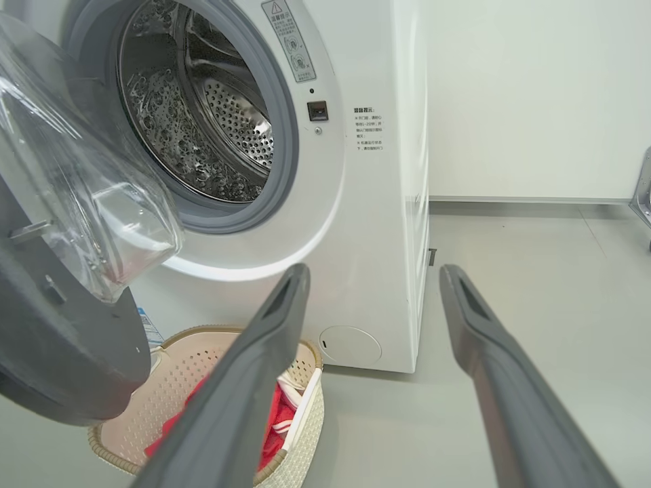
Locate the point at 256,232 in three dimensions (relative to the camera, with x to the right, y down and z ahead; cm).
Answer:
(-9.7, -1.6, 48.6)

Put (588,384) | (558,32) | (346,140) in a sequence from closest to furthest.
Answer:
(346,140)
(588,384)
(558,32)

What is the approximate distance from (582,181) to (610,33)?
13.84 inches

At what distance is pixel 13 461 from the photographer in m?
0.57

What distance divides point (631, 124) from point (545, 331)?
557 millimetres

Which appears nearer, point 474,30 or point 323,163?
point 323,163

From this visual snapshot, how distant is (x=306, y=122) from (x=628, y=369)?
641 millimetres

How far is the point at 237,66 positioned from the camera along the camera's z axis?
708 millimetres

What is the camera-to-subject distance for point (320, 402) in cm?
44.4

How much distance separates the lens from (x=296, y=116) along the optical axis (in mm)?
370

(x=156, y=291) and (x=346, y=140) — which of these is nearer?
(x=346, y=140)

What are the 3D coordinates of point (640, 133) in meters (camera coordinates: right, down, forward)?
(0.753, -0.266, 0.711)

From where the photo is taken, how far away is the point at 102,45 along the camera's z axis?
43.0 centimetres

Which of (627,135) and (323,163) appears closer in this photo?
(323,163)

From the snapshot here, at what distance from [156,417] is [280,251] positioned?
0.31 meters

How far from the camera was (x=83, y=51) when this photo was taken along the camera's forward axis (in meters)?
0.41

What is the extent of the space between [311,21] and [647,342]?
2.415ft

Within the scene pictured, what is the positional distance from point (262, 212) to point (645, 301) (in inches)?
30.07

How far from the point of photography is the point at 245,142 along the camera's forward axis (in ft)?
2.65

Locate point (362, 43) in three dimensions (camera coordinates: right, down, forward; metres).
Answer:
(0.032, -0.180, 0.295)

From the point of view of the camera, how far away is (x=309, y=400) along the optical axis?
1.341 feet

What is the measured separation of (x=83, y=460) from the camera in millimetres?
557

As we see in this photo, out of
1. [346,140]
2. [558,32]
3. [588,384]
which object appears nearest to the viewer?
[346,140]
